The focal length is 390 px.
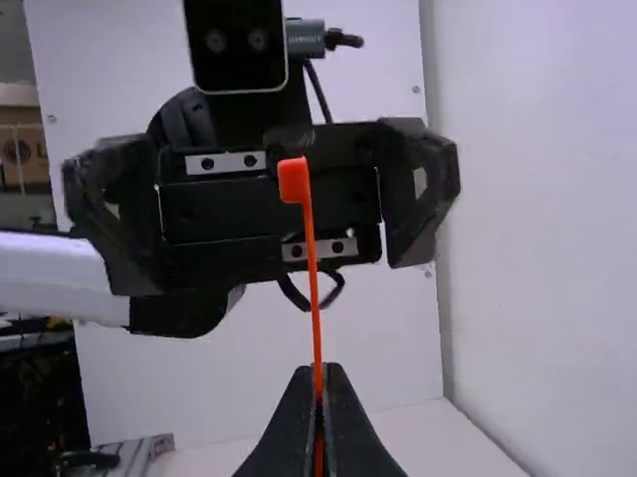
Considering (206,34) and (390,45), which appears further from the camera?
(390,45)

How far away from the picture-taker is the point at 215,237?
17.9cm

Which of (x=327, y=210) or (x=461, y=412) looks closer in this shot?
(x=327, y=210)

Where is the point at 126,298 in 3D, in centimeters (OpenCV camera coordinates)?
(-12.5, 3.6, 25.1)

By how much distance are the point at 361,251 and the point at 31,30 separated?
85.0 centimetres

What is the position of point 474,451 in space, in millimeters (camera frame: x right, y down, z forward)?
(292, 395, 730)

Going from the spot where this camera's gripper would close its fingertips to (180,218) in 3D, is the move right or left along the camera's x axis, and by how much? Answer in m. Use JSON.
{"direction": "left", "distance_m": 0.064}

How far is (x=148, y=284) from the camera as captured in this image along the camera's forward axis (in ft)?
0.49

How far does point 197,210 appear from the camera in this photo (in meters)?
0.18

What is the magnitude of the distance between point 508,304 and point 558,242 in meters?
0.17

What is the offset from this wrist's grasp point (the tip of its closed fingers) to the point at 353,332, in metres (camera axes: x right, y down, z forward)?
(0.075, 0.165, 0.777)

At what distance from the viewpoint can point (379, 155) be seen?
18.1 cm

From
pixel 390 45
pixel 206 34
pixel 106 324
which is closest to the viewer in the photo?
pixel 206 34

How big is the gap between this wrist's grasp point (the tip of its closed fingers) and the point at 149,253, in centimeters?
8.4

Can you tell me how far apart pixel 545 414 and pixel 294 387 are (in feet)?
2.37

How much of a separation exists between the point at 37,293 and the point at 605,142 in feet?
2.03

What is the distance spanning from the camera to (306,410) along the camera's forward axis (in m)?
0.07

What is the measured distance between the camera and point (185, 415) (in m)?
0.81

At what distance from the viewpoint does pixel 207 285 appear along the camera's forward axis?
0.17 m

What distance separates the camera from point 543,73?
0.57 m

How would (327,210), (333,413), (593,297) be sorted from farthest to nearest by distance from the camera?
(593,297), (327,210), (333,413)

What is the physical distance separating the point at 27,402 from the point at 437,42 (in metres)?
1.92

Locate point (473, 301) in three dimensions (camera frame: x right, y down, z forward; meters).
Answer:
(0.320, 0.122, 0.811)

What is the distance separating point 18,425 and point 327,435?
2.02 metres

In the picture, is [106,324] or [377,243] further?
[106,324]

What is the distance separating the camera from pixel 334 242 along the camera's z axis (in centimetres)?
19.1

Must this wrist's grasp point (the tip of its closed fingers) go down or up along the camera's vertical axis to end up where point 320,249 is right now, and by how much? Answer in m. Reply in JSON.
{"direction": "up", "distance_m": 0.032}
